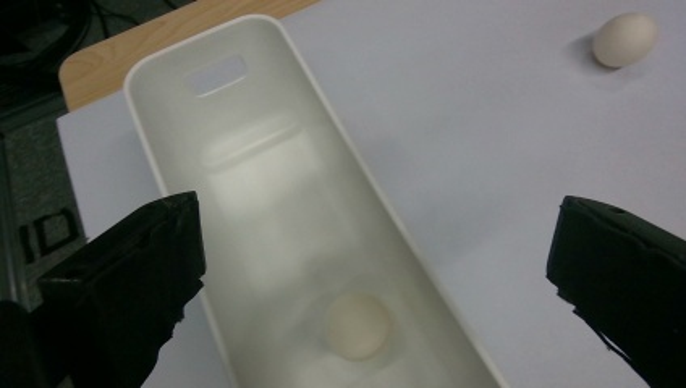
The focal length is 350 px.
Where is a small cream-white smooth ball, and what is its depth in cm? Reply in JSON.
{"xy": [625, 37], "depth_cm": 26.5}
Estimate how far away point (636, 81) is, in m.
0.29
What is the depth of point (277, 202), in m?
0.27
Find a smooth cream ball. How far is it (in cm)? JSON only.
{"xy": [358, 316], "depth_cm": 21.4}
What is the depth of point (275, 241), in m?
0.26
